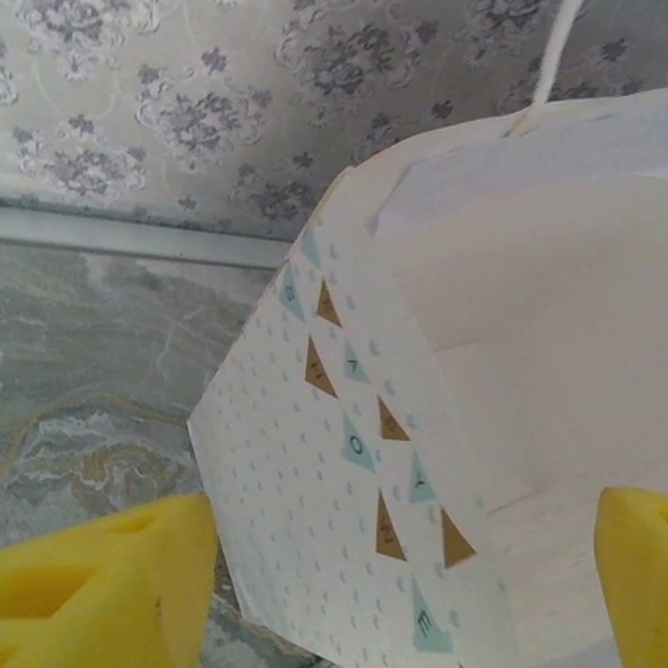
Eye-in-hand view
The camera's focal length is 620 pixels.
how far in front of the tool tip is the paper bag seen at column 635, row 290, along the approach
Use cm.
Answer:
21.8 cm along the approach axis.
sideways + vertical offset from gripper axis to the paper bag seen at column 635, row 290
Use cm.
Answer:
It's 12.0 cm to the right and 6.4 cm down in the gripper's frame.
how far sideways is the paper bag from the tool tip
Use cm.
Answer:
For the paper bag: 12.0 cm to the right.
